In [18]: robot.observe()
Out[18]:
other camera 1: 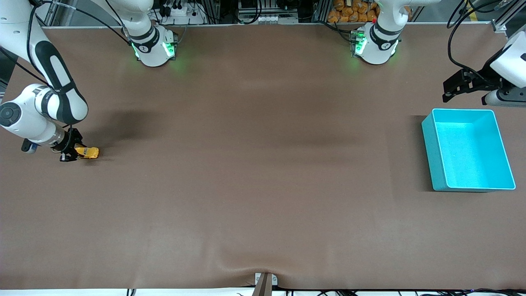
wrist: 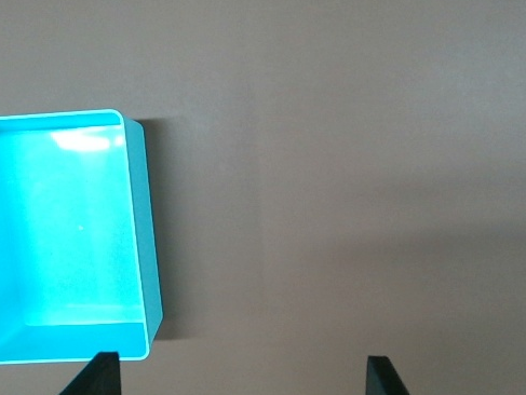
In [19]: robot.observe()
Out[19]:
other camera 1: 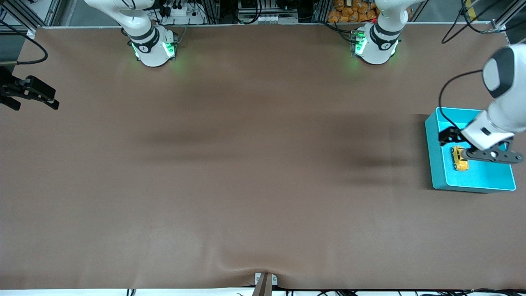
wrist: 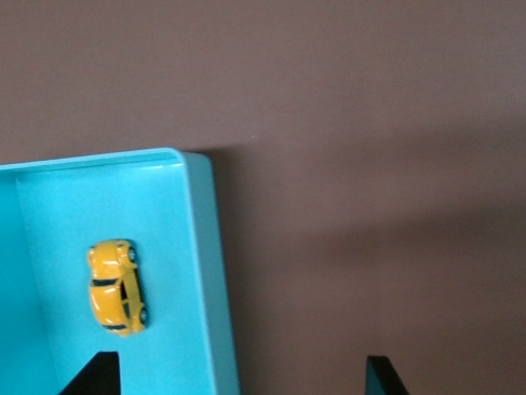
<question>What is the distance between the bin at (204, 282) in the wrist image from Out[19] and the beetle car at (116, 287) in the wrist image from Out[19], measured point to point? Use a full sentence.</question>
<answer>A string stretched from the bin at (204, 282) in the wrist image from Out[19] to the beetle car at (116, 287) in the wrist image from Out[19] would measure 0.133 m.</answer>
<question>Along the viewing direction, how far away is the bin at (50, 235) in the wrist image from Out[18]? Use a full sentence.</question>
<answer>From the look of it, the bin at (50, 235) in the wrist image from Out[18] is 0.623 m from the camera.</answer>
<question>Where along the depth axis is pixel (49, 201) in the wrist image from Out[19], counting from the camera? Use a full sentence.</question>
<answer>The range from the camera to pixel (49, 201) in the wrist image from Out[19] is 0.447 m.</answer>
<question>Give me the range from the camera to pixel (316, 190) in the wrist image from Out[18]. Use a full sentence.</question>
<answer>The distance between the camera and pixel (316, 190) in the wrist image from Out[18] comes out to 0.601 m.</answer>
